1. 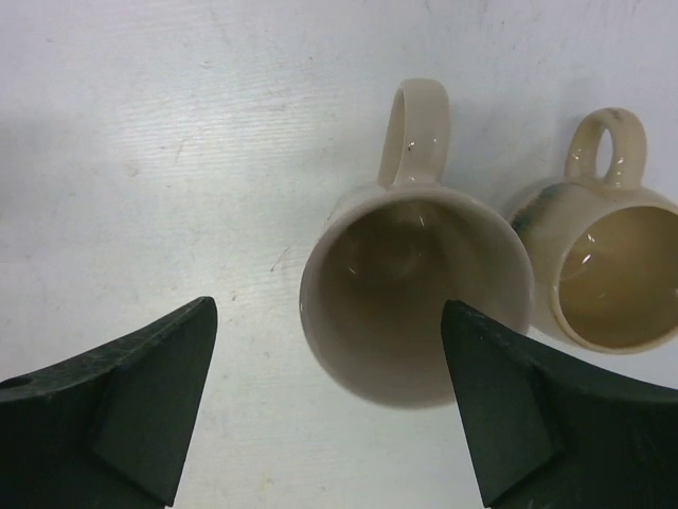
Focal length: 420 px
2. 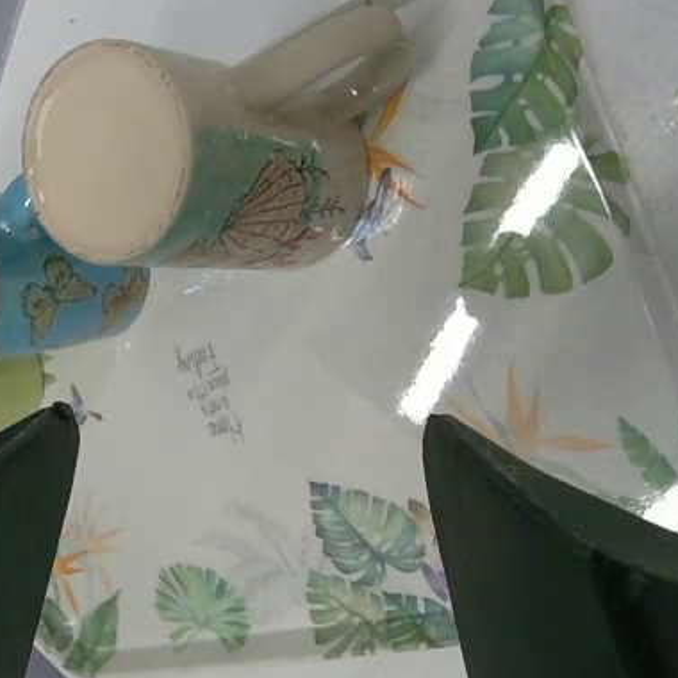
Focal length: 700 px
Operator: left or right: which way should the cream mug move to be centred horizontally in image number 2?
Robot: right
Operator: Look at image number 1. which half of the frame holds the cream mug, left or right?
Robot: right
